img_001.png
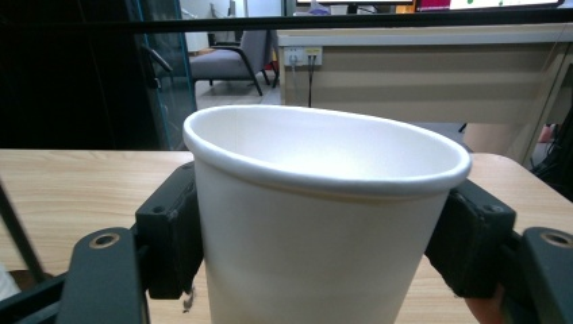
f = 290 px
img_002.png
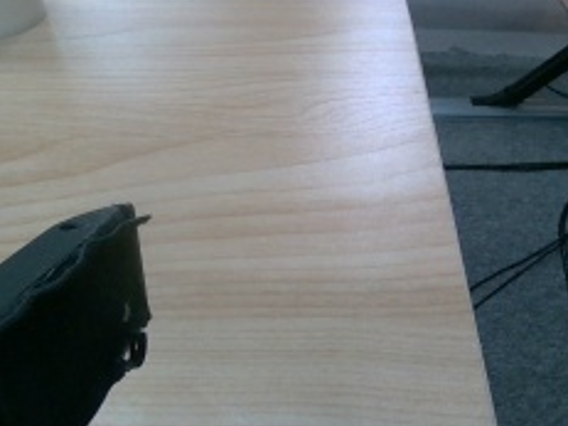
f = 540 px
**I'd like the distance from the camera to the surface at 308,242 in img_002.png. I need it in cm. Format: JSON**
{"value_cm": 17.0}

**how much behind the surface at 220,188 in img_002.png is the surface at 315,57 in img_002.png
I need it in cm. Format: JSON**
{"value_cm": 6.5}

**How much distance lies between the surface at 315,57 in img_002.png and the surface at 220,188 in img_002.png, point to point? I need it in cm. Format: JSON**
{"value_cm": 10.0}

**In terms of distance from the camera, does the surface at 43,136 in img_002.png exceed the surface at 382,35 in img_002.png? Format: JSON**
{"value": false}

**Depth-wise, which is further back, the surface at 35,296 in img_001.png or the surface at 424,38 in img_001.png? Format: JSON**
{"value": "surface at 424,38 in img_001.png"}

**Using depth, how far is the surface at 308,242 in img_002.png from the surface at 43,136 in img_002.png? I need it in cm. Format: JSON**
{"value_cm": 12.0}

